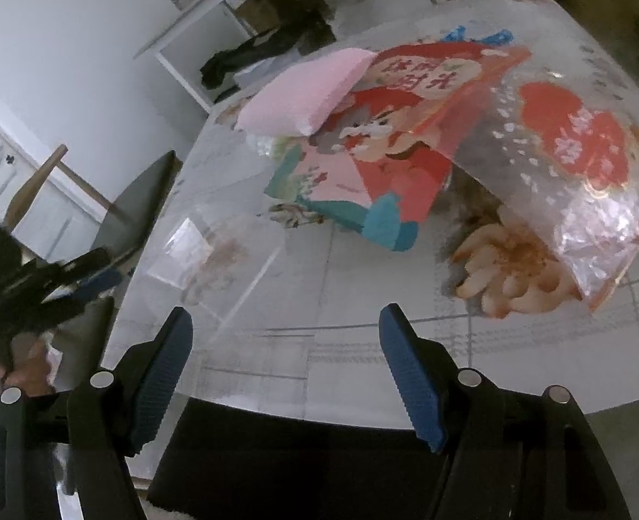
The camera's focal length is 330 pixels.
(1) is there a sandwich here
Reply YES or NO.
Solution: NO
(2) Camera-to-surface at (x=423, y=385) range? Use a full sentence.
Solution: Seen from the camera, the surface at (x=423, y=385) lies at a depth of 7.9 centimeters.
(3) Estimate the true distance between the table located at (x=332, y=339) and the surface at (x=267, y=407). Use a full sentence. Answer 'NOT_FOUND' if you can't see it.
Solution: The actual distance between the table located at (x=332, y=339) and the surface at (x=267, y=407) is close to 6.2 centimeters.
(4) Quick check: how far is the surface at (x=222, y=163) from the surface at (x=384, y=206)? Use a full sentence.
Solution: The segment joining the surface at (x=222, y=163) and the surface at (x=384, y=206) has a length of 35.6 centimeters.
